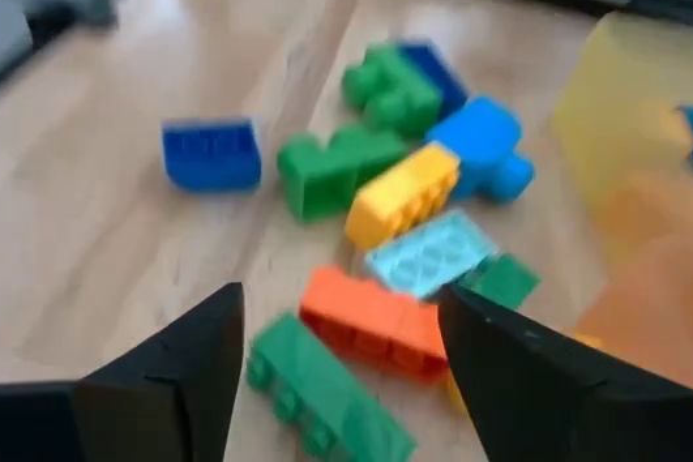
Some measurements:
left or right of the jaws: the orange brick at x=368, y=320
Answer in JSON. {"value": "right"}
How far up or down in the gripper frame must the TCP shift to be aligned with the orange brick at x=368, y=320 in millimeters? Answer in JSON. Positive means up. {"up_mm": -33}
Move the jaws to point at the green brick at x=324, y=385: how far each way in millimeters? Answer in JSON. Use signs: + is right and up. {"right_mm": -5, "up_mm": -44}
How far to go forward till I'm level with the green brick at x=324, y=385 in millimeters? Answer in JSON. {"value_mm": 19}
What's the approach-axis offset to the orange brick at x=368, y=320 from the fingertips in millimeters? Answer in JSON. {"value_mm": 42}
